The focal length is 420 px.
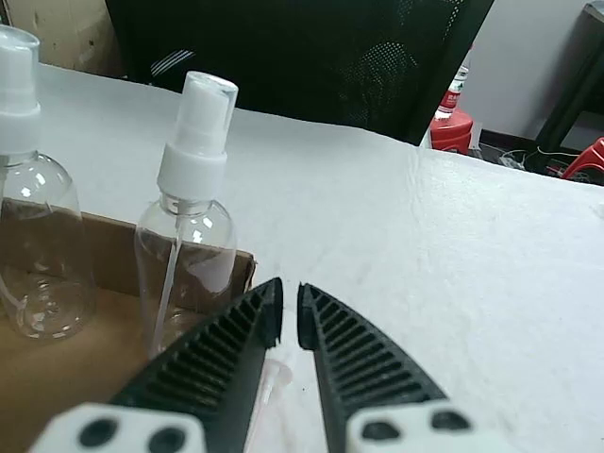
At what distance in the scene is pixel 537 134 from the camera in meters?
1.984

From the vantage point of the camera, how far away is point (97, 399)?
20.1 cm

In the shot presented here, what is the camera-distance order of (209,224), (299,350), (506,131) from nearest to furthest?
(209,224), (299,350), (506,131)

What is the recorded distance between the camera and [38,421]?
0.189 metres

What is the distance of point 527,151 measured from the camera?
78.88 inches

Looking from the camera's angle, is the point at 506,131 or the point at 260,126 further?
the point at 506,131

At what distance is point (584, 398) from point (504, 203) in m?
0.191

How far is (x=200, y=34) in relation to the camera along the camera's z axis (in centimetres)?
52.5

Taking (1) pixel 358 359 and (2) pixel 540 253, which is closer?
(1) pixel 358 359

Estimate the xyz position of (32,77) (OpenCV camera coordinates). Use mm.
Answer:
(-98, -53, 150)

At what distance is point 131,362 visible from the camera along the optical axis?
0.715 ft

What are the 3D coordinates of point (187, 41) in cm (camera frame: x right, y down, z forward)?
(-15.5, -23.3, 53.6)

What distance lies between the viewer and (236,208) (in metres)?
0.325

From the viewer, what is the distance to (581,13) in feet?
5.416

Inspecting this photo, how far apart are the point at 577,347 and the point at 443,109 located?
1.075 metres

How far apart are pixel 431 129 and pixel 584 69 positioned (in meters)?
0.919

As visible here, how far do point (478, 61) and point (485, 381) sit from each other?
1.847 metres
